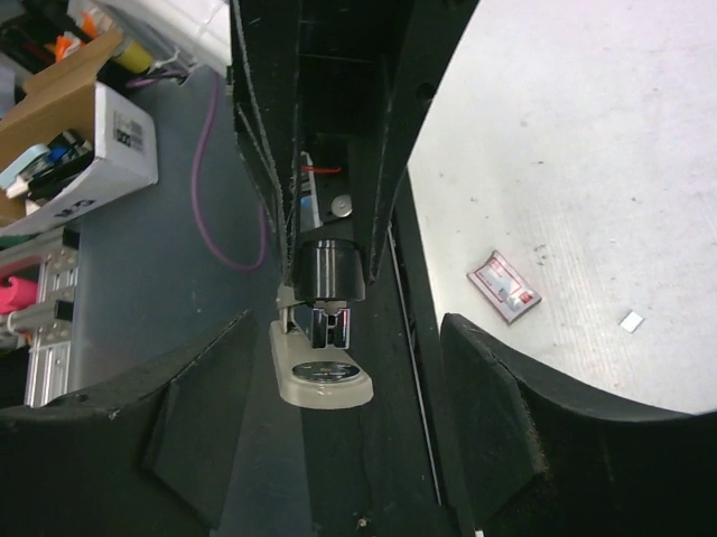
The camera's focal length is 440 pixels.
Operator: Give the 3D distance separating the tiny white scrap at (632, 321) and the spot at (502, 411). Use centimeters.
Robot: Around 38.0cm, point to point.
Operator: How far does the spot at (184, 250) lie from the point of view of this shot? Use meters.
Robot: Somewhere near 0.626m.
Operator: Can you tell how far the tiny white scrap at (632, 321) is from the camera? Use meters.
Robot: Estimated at 0.399m.
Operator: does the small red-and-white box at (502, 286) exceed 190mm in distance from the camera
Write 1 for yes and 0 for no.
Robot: 1
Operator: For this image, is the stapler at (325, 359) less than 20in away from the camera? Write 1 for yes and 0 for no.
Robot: 1
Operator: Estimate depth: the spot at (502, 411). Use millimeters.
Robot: 91mm from the camera.
